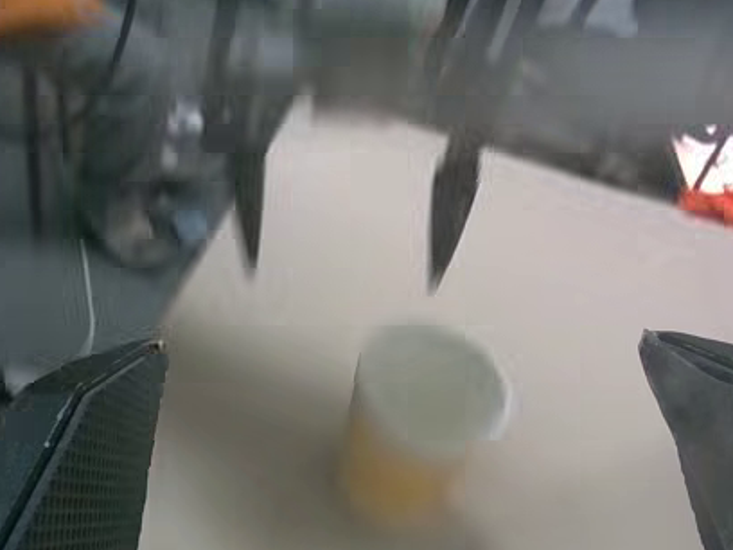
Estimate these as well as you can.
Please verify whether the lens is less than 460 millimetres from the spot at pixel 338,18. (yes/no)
yes
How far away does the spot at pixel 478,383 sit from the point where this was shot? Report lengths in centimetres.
32.6 centimetres
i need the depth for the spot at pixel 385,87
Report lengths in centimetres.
25.0 centimetres
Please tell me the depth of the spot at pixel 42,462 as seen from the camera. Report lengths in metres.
0.065 metres
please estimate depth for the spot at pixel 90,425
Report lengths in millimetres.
73 millimetres
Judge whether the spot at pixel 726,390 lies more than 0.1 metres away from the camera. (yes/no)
no
